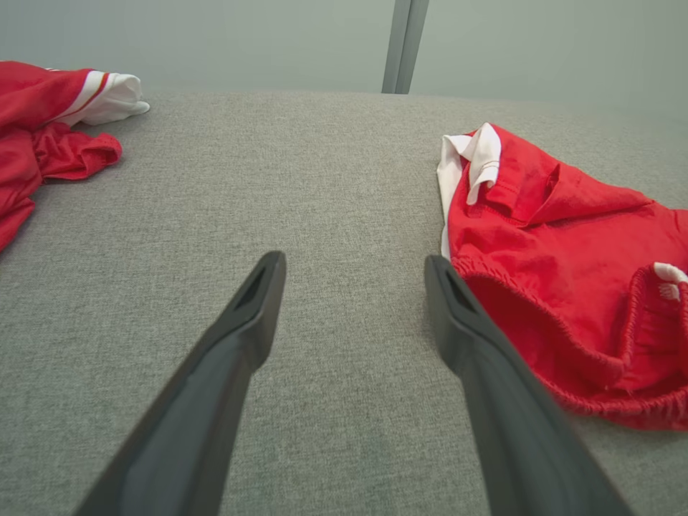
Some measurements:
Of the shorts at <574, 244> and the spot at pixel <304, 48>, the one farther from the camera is the spot at pixel <304, 48>.
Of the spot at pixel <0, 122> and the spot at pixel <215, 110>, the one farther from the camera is the spot at pixel <215, 110>.
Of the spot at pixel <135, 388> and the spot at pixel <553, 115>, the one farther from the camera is the spot at pixel <553, 115>.
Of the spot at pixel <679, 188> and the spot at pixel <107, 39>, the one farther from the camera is the spot at pixel <107, 39>.
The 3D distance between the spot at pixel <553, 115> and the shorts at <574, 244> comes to 28.2 centimeters.
